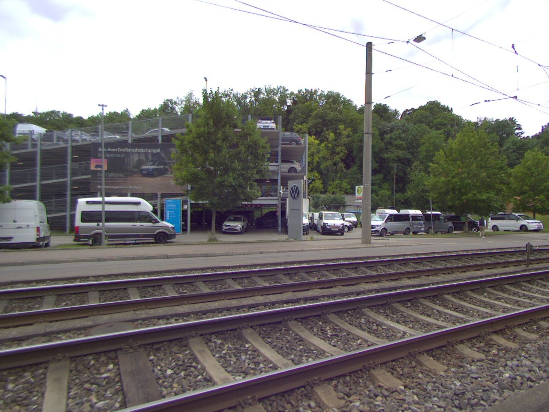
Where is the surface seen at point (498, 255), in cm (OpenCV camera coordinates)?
(807, 170, 1193)

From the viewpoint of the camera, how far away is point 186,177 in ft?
58.5

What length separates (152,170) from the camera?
28.5 m

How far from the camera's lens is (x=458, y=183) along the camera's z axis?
2813cm

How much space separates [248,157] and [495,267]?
14.6 metres

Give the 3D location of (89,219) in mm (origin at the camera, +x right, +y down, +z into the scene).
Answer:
(-11043, 800, 20508)

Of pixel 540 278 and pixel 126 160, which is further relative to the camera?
pixel 126 160

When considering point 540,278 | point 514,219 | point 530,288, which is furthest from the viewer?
point 514,219

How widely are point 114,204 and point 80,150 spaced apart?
46.3 feet

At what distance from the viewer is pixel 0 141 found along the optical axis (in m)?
15.0

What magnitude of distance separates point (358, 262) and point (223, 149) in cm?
1027

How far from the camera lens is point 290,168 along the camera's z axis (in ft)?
118

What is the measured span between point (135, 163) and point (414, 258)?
24.6 metres

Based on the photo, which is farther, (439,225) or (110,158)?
(439,225)

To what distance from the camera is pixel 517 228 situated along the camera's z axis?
32.8 m

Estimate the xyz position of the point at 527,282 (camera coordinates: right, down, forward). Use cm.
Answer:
(537, 155, 703)

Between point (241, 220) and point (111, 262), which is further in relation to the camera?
point (241, 220)

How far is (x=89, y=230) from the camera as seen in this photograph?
803 inches

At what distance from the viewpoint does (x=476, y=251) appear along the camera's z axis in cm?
1205

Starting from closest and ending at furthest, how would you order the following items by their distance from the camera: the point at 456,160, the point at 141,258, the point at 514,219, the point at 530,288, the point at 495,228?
the point at 530,288
the point at 141,258
the point at 456,160
the point at 495,228
the point at 514,219

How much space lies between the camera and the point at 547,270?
26.0 ft

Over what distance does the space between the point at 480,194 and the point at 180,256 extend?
25238 mm

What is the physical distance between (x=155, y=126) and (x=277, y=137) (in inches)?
419
